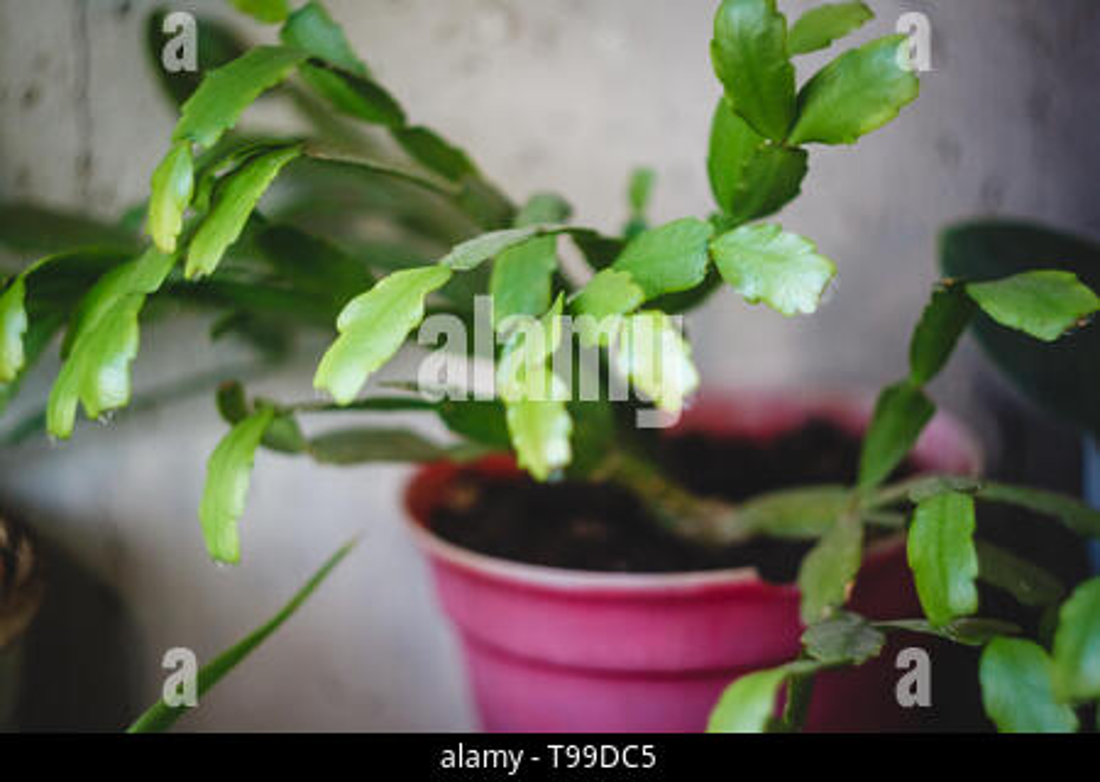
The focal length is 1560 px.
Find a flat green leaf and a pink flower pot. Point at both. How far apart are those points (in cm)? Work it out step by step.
Flat green leaf: at (235, 653), depth ≈ 33.8 cm
Pink flower pot: at (661, 614), depth ≈ 36.4 cm
Offset across the image ≈ 9.4 cm
Depth offset = 36.4 - 33.8 = 2.6 cm
Total distance = √(offset across the image² + depth offset²) = √(9.4² + 2.6²) = 9.8 cm
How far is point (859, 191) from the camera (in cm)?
45.7
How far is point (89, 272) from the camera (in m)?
0.337
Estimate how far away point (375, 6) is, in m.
0.427
